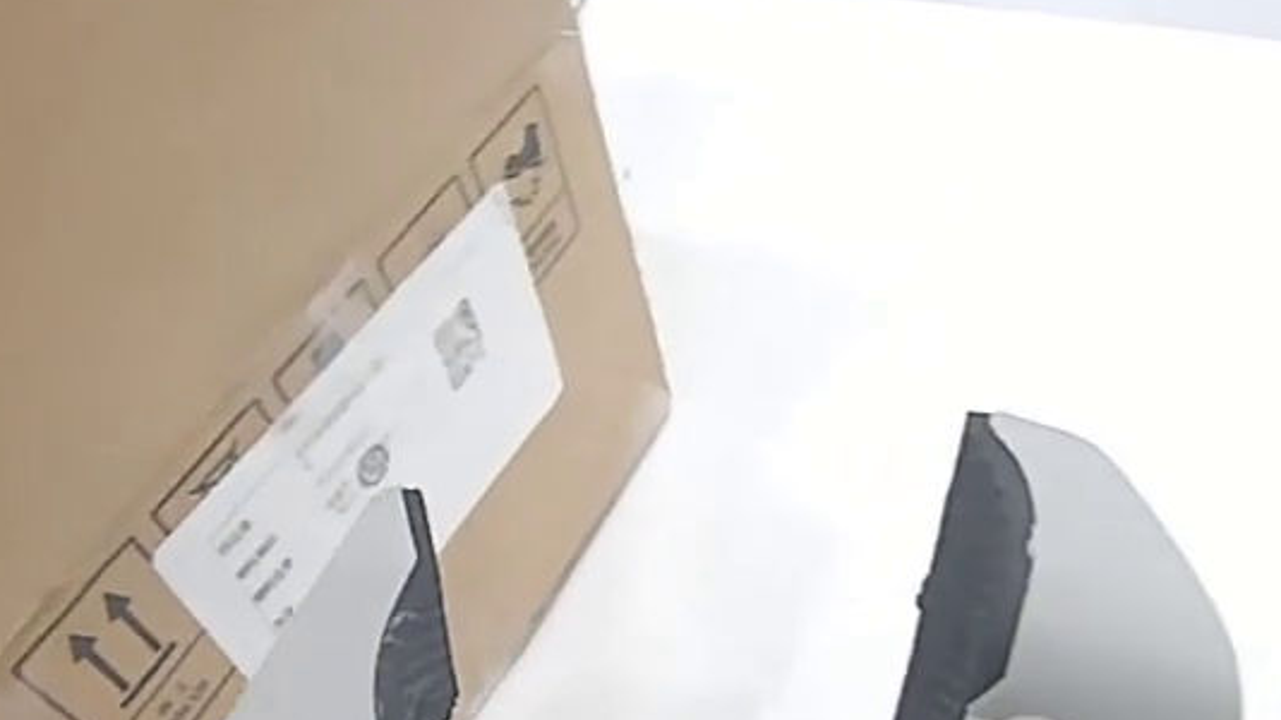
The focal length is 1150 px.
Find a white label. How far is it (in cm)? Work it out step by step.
Position in the image: (385, 418)
Opposite edges: (214, 640), (536, 288)
Span in the image = √((536 - 214)² + (640 - 288)²) = 477 px
True span ≈ 12.2 cm
Depth = focal length · true span / span in the image = 1150 · 12.2 / 477 = 29.4 cm
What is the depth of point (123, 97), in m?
0.186
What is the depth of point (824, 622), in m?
0.358
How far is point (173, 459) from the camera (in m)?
0.224
